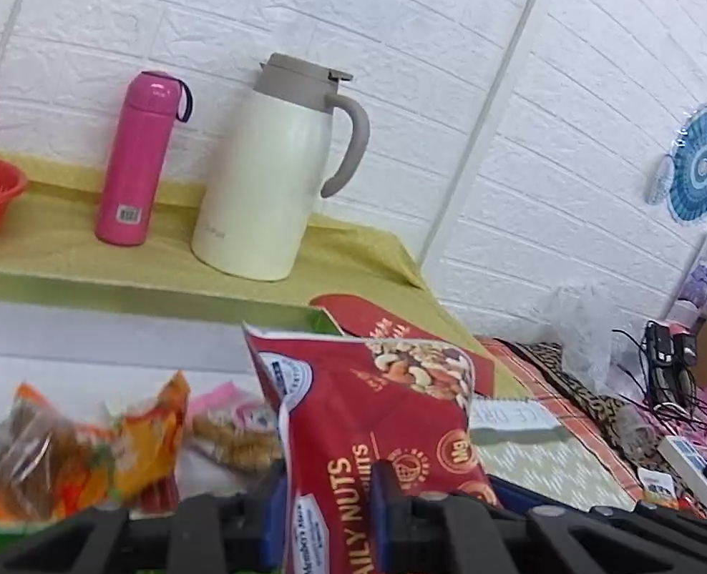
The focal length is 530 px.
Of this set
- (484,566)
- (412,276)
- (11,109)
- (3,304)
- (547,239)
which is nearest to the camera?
(484,566)

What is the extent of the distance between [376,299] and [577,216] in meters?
0.516

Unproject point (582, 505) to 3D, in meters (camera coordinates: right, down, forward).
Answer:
(0.207, 0.193, 0.419)

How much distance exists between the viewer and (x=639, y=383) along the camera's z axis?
38.16 inches

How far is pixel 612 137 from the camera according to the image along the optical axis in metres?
0.914

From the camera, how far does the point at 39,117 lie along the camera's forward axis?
0.537 meters

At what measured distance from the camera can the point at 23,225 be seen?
519 mm

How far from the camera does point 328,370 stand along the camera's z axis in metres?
0.185

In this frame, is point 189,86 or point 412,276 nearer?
point 189,86

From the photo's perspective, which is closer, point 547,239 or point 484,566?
point 484,566

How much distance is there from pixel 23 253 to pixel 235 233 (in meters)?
0.240

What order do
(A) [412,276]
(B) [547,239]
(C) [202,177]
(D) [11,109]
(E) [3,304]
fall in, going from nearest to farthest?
1. (E) [3,304]
2. (D) [11,109]
3. (C) [202,177]
4. (A) [412,276]
5. (B) [547,239]

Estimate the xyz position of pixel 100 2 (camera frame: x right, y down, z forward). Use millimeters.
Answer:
(-290, -339, 506)

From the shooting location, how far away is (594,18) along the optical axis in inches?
30.42

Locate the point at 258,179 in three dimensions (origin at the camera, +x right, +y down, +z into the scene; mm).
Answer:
(-105, -121, 582)

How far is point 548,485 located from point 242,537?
0.415 m

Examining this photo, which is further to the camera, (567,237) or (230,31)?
(567,237)

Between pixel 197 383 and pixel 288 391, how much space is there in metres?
0.242

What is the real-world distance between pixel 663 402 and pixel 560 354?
27.6cm

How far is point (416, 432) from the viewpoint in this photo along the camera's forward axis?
0.550ft

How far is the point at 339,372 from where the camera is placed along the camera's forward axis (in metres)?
0.186

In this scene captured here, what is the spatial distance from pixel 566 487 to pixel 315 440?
0.375 meters

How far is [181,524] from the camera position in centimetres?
8.3
